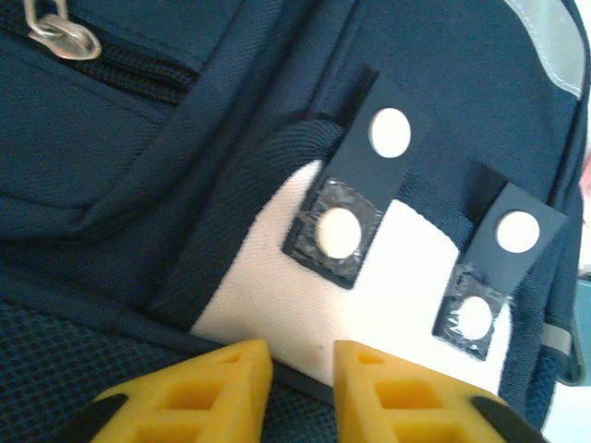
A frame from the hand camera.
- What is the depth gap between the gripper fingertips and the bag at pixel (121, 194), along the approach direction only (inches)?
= 0.3
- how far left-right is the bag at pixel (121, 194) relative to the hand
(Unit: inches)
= left 1.6
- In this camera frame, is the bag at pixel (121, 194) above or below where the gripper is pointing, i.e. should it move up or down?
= up
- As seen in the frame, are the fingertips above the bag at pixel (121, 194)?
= no
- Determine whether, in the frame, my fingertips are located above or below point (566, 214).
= below
